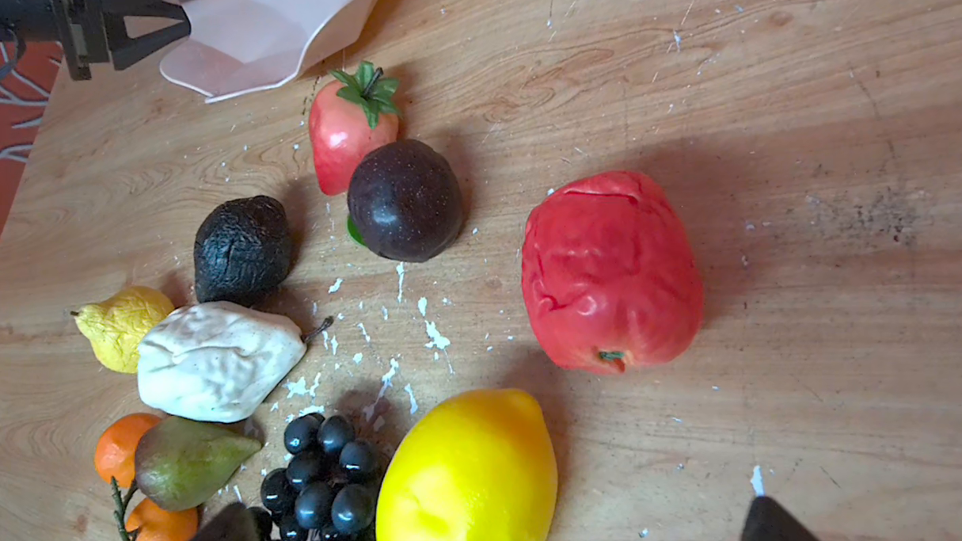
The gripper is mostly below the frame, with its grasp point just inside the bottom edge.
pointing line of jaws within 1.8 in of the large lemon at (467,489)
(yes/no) No.
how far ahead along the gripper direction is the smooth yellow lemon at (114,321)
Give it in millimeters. 243 mm or so.
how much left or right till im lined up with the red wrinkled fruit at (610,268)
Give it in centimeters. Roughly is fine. About 4 cm to the right, I think.
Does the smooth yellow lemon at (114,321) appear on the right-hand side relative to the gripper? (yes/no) No.
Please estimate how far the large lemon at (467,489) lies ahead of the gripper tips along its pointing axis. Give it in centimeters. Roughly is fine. I'd say 7 cm.
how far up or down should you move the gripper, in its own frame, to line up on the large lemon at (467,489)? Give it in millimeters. The TCP, moving up or down in the gripper's frame to center on the large lemon at (467,489), needs to go 82 mm down.
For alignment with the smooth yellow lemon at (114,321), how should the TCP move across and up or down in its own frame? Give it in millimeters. To line the gripper up with the smooth yellow lemon at (114,321) in its own frame, it should move 276 mm to the left and 137 mm down.
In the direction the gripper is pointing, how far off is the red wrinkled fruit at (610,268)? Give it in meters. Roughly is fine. The red wrinkled fruit at (610,268) is 0.10 m ahead.
